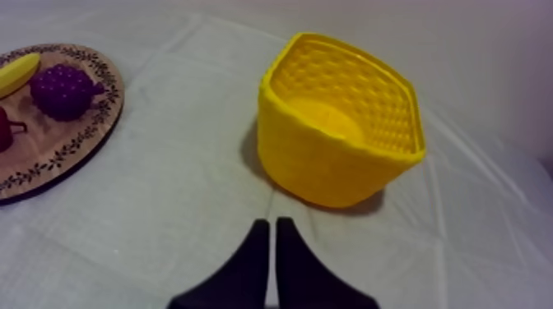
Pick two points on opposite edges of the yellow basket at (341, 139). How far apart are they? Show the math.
True size ~ 15.8 cm
Edge pixels: (263, 78), (402, 171)
Apparent size = sqrt((402 - 263)**2 + (171 - 78)**2) = 167 px
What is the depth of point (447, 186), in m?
0.45
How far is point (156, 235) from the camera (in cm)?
26.5
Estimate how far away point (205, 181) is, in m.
0.32
